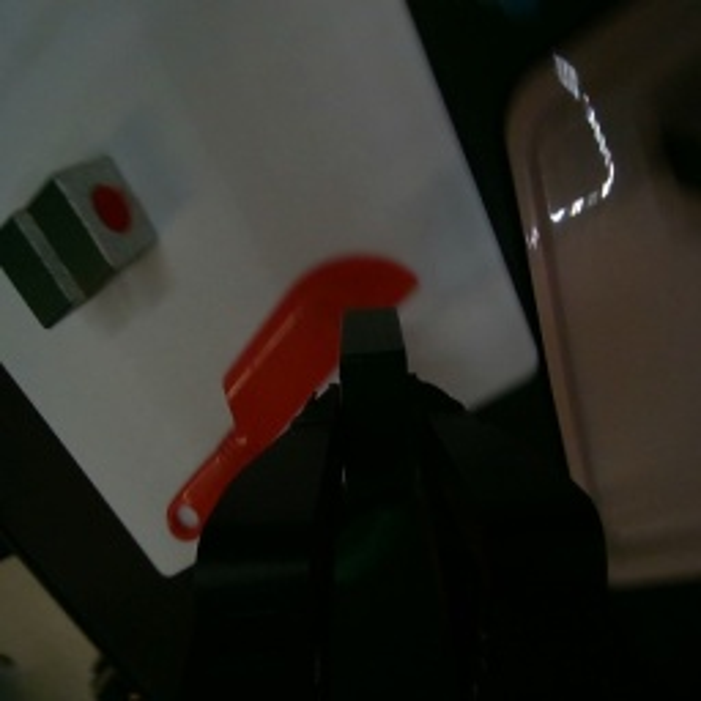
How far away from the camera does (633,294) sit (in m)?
0.188

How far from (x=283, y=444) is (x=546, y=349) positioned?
143mm

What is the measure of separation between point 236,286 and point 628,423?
20.0 cm

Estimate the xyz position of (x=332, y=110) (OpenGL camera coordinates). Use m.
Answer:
(-0.009, 0.075, -0.177)

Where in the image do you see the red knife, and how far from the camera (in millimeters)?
(286,371), 223 millimeters

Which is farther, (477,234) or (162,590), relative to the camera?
(162,590)

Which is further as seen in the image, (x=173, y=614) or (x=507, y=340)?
(x=173, y=614)

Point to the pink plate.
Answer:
(617, 275)

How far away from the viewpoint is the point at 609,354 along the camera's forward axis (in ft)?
0.652

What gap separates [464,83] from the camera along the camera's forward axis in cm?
16.8

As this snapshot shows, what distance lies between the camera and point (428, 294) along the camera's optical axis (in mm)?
200

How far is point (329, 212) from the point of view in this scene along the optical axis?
19.2cm

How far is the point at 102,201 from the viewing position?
0.597 ft

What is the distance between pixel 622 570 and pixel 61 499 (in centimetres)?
34.9

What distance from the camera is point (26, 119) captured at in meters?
0.194

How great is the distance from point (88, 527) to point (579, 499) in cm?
31.2

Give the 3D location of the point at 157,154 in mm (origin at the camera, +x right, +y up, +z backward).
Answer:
(-89, 67, -193)

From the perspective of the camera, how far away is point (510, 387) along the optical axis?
211 mm

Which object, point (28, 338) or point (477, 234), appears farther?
point (28, 338)
